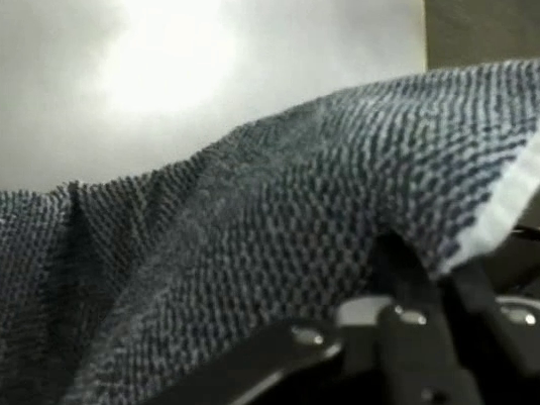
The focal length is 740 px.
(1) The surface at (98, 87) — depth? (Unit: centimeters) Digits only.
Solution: 35.9
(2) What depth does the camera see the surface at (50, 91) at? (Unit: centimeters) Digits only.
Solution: 34.1
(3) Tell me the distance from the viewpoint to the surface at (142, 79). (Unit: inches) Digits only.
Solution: 14.9
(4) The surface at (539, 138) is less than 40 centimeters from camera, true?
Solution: Yes.
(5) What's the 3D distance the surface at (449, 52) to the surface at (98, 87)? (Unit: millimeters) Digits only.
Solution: 2066
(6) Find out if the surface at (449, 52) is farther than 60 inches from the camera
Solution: Yes.
